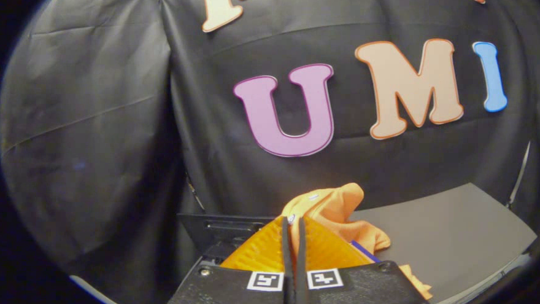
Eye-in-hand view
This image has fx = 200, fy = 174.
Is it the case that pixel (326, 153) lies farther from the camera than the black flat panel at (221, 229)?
Yes.
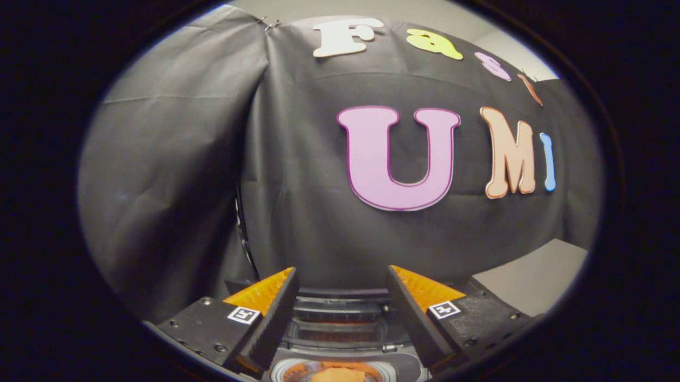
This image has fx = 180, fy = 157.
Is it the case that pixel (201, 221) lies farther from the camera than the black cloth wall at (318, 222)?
No.
